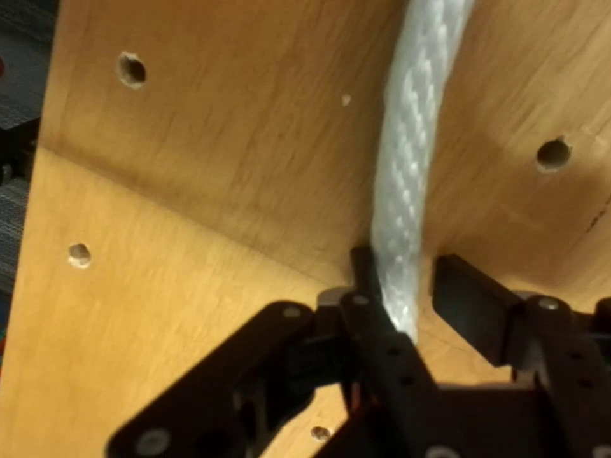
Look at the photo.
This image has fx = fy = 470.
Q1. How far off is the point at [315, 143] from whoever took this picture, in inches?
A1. Roughly 6.0 in

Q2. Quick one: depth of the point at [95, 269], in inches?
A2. Roughly 7.7 in

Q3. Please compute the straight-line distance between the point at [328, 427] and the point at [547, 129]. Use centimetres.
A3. Roughly 16.2 cm

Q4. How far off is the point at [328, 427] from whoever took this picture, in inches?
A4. Roughly 8.7 in

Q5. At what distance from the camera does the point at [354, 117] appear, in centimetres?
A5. Roughly 14.6 cm

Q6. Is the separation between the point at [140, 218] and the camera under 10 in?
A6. Yes

